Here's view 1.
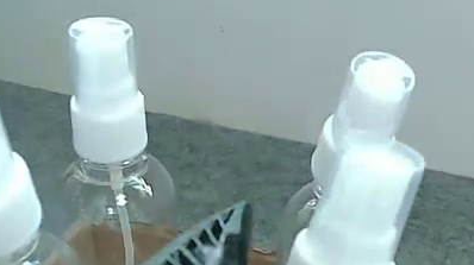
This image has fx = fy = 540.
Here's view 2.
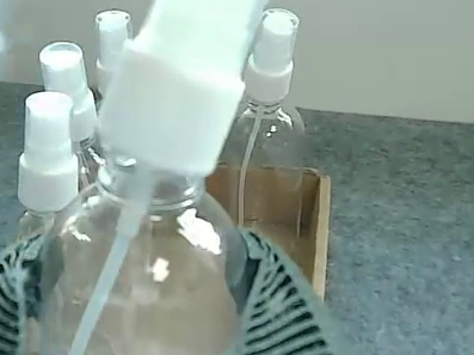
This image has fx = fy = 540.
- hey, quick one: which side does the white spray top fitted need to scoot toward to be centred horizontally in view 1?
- Right.
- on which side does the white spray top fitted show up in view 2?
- Left.
